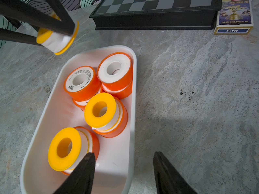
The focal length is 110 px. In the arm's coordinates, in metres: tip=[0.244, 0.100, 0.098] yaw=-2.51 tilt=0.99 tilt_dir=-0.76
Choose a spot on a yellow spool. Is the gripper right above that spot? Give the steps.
Yellow spool: at (56, 40)
Spot straight below the gripper: (130, 158)
Gap right in the picture ≈ -0.085 m
Gap up in the picture ≈ 0.131 m
Picture right, in the arm's axes = (cos(yaw), sin(yaw)) = (cos(-2.51), sin(-2.51)) = (-0.807, -0.590)
Picture up, in the arm's axes = (-sin(yaw), cos(yaw)) = (0.590, -0.807)
Move = gap right × picture right + gap up × picture up = -0.085 × (-0.807, -0.590) + 0.131 × (0.590, -0.807) = (0.146, -0.056) m
Target = tip + move = (0.244, 0.100) + (0.146, -0.056) = (0.390, 0.044) m
Distance to move = √(0.146² + (-0.056)²) = 0.156 m
Lined up (within 0.02 m)? 0.156 ≥ 0.02, so no
